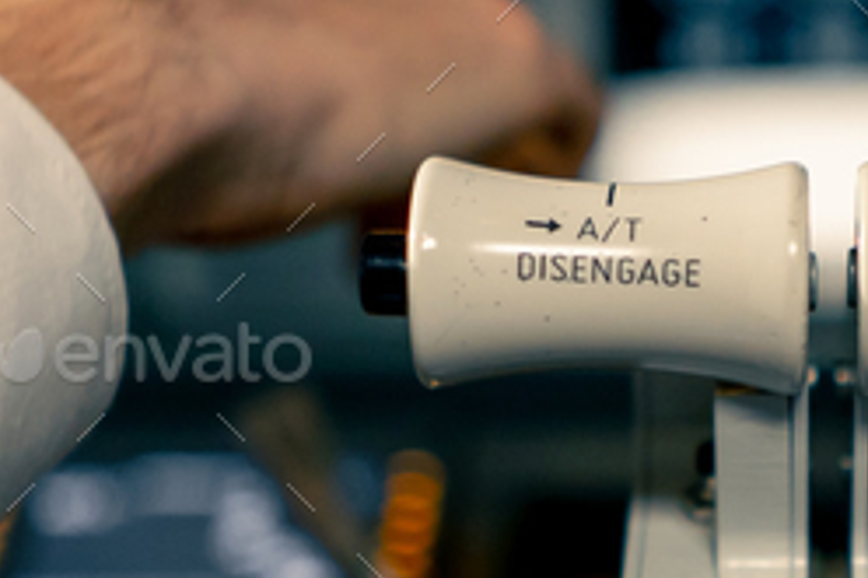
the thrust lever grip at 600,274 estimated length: 7.4 cm
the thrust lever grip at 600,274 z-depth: 37.3 cm
